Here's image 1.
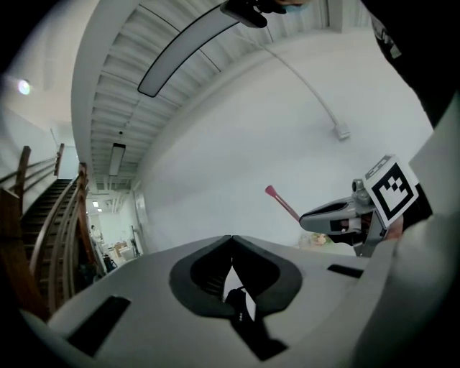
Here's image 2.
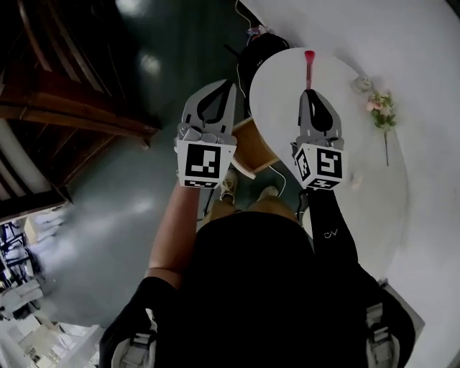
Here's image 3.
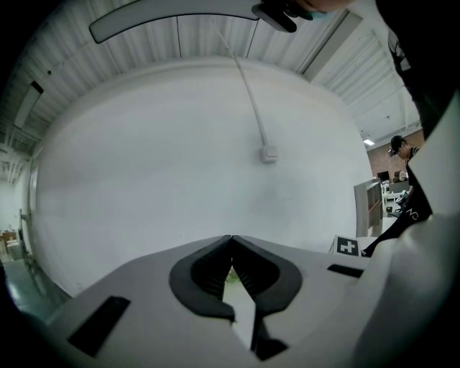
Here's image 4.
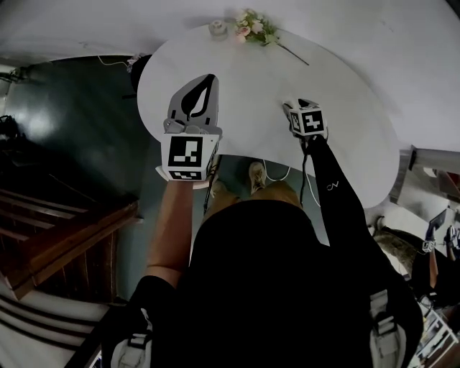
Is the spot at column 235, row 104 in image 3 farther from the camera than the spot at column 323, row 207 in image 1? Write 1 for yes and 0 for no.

1

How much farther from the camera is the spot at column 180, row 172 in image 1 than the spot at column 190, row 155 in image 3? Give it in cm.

69 cm.

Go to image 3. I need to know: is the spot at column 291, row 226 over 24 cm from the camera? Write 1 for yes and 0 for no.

1

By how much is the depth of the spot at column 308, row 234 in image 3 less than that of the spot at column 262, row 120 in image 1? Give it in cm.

15 cm.

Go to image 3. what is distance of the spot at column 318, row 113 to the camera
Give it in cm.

77 cm.

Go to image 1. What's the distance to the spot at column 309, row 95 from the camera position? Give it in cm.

52 cm.

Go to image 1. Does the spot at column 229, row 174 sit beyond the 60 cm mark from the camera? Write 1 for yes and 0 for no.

1

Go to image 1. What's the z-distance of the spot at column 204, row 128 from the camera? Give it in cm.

102 cm.

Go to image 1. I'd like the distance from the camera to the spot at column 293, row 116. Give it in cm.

60 cm.

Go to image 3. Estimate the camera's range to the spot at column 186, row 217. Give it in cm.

48 cm.

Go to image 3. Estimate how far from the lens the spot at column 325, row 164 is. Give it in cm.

67 cm.

